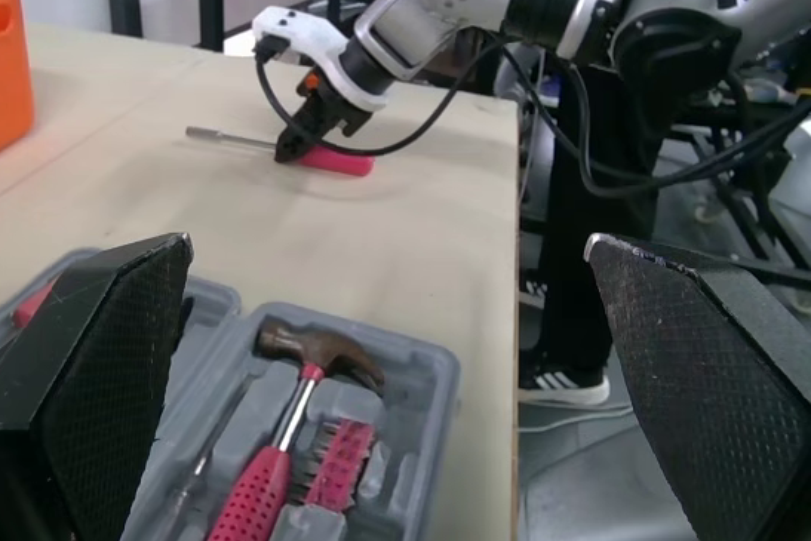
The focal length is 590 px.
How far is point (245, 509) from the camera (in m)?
0.234
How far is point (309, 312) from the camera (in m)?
0.334
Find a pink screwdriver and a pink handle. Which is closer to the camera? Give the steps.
Pink screwdriver: at (322, 157), depth: about 51.2 cm
Pink handle: at (239, 535), depth: about 22.4 cm
Comparison: 22.4 < 51.2
Closer: pink handle
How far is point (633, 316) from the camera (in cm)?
8.6
